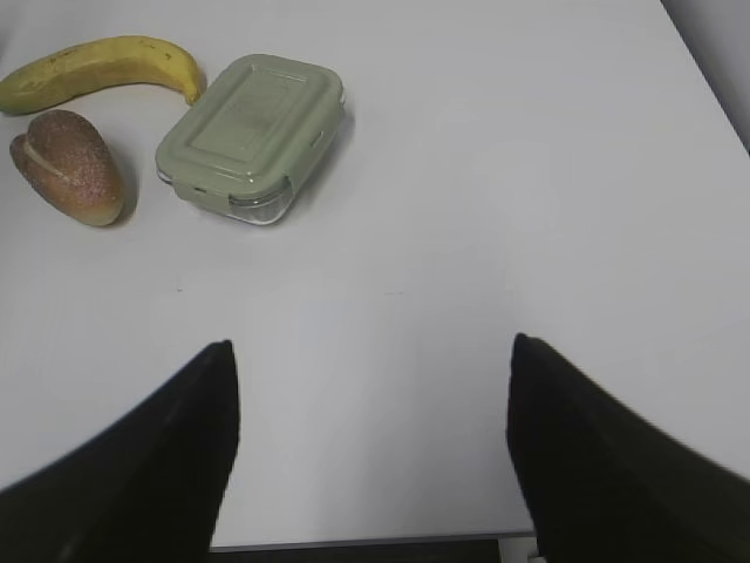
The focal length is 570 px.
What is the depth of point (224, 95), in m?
0.429
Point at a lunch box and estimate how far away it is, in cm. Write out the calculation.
Position in the image: (252, 134)
Edges: (202, 97), (313, 172)
Size in pixels = sqrt((313 - 202)**2 + (172 - 97)**2) = 134 px
Physical size ~ 10.2 cm
Distance from the camera = focal length * physical size / size in pixels = 570 * 10.2 / 134 = 43.4 cm
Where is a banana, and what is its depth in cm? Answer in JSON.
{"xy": [100, 69], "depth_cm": 51.6}
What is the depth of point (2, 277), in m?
0.419
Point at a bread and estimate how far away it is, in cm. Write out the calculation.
Position in the image: (69, 168)
Edges: (29, 123), (120, 214)
Size in pixels = sqrt((120 - 29)**2 + (214 - 123)**2) = 129 px
Physical size ~ 9.5 cm
Distance from the camera = focal length * physical size / size in pixels = 570 * 9.5 / 129 = 42.0 cm
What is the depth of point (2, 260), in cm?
42.8
